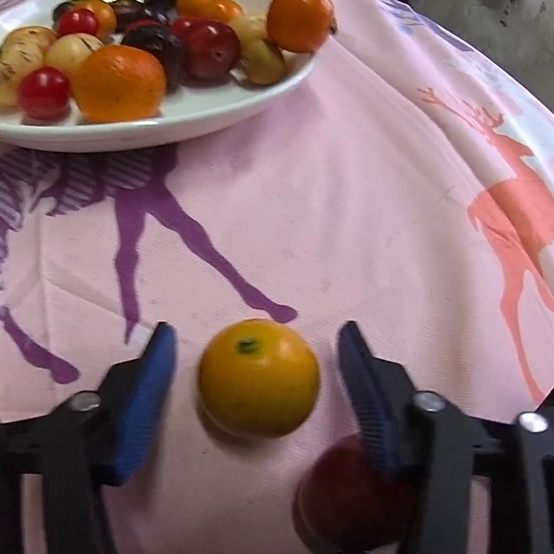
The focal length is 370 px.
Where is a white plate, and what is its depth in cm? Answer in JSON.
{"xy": [188, 119], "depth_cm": 14.5}
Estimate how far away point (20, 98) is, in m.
0.156
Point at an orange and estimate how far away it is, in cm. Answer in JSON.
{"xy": [258, 379], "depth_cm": 9.0}
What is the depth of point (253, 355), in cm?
9.3
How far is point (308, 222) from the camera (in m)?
0.170
